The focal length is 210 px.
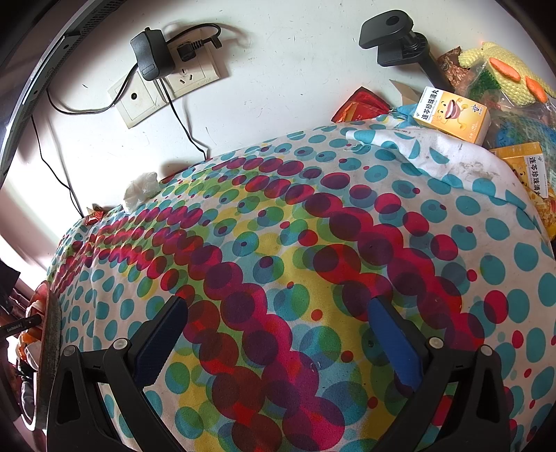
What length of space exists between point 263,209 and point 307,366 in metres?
0.141

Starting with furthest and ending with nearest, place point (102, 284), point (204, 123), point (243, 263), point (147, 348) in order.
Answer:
1. point (204, 123)
2. point (102, 284)
3. point (243, 263)
4. point (147, 348)

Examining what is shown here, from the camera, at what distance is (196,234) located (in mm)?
208

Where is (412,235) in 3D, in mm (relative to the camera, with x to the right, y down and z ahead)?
(98, -1, 133)

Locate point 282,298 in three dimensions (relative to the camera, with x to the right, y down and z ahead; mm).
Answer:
(3, 40, 134)

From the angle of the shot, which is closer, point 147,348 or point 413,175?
point 147,348

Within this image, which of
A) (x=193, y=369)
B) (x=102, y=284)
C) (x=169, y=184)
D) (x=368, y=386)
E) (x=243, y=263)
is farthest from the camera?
(x=169, y=184)

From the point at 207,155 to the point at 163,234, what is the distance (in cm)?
15.8

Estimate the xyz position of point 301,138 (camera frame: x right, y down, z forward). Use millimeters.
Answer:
(34, -136, 274)

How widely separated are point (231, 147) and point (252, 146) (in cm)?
3.9

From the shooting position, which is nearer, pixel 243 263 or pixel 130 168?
pixel 243 263

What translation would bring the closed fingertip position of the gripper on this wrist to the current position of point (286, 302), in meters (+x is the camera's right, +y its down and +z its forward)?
(0.005, 0.005, 0.002)

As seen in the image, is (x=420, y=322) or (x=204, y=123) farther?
(x=204, y=123)

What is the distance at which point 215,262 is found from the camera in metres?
0.175

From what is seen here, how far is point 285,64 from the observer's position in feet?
0.719

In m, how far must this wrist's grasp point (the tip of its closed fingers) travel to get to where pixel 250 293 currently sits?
0.026

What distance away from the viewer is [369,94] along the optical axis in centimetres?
23.6

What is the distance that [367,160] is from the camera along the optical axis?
202 millimetres

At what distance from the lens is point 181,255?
195 mm

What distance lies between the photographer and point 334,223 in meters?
0.161

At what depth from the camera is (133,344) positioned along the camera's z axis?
0.201 feet

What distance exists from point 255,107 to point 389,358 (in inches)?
12.46

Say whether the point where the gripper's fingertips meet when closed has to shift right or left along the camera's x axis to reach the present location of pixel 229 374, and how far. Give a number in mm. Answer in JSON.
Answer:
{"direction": "left", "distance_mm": 31}

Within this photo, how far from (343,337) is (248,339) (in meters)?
0.058

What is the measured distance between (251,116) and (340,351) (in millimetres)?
304

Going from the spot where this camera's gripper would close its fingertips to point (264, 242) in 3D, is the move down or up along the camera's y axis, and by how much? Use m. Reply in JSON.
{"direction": "up", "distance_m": 0.032}

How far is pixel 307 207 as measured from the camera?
18.1 cm
